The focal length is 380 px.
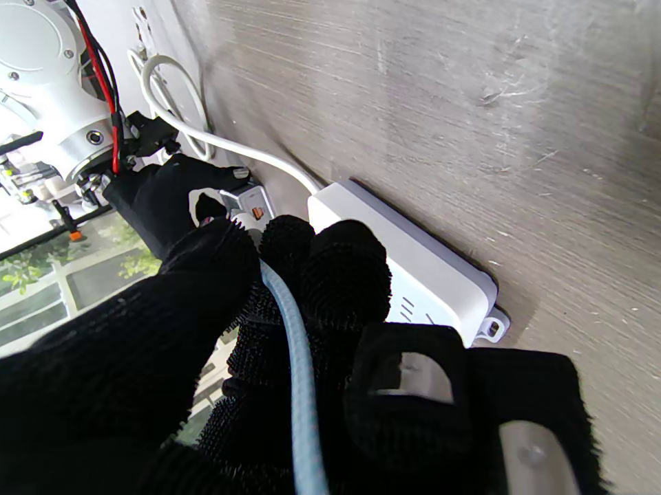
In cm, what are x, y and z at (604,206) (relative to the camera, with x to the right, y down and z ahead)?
(8.3, -1.2, 11.6)

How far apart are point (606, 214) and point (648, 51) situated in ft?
0.148

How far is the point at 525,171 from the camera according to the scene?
0.132 m

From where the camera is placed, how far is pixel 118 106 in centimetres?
33.1

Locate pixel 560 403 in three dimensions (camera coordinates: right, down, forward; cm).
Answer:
(3.8, 2.6, 6.3)

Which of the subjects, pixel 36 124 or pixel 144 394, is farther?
pixel 36 124

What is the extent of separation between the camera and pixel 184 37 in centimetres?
32.2

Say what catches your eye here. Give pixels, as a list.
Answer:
- light blue cable (297, 344)

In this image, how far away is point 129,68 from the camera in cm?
53.5

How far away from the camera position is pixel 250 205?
364 mm

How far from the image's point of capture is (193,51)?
12.69 inches

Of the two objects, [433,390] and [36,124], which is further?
[36,124]

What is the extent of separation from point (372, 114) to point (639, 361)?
5.66 inches

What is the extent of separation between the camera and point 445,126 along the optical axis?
0.492 ft

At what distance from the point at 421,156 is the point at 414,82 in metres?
0.030

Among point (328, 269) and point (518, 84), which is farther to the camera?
point (518, 84)

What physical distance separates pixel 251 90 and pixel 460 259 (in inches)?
7.47

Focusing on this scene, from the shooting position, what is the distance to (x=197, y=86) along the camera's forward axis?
0.354 meters
